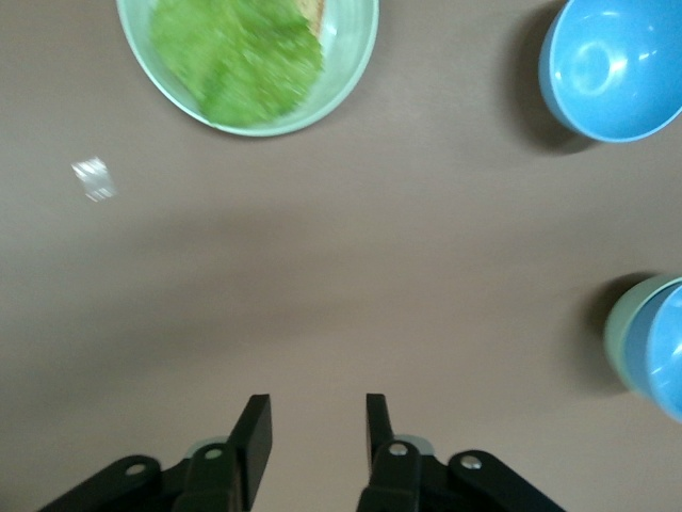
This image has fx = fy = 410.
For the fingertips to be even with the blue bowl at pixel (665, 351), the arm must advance 26.8 cm.
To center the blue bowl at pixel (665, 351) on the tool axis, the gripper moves 35.2 cm right and 5.8 cm down.
